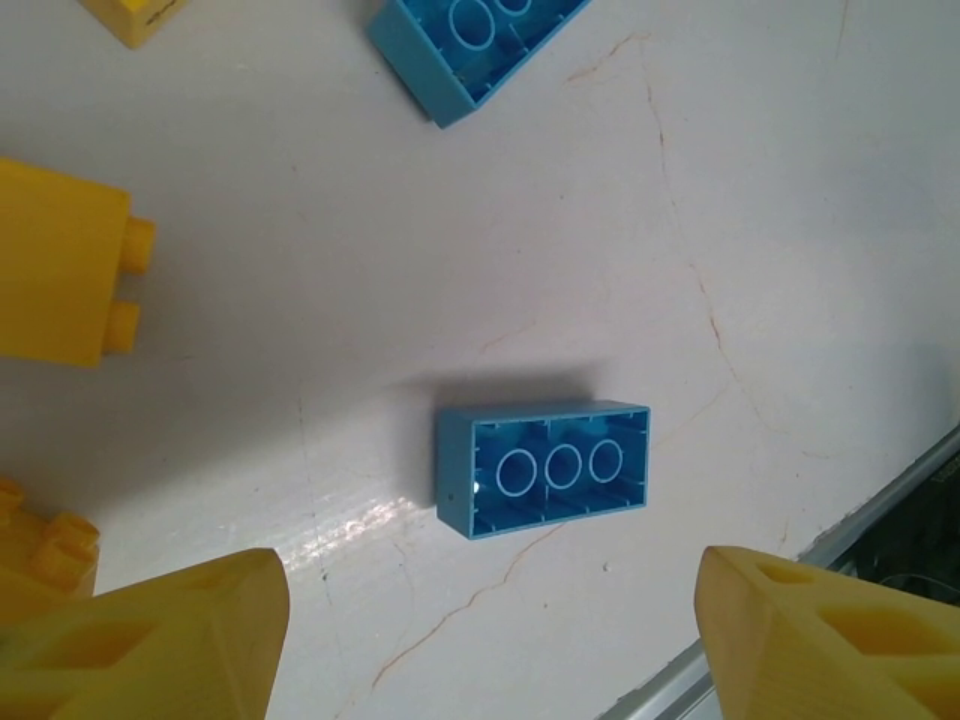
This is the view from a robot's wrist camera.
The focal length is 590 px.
Looking down the gripper's axis, the fingertips are behind the blue lego at 549,470 by 0.074 m.
Lining my fingers up with the blue lego at 549,470 takes a sideways move of 0.018 m right.
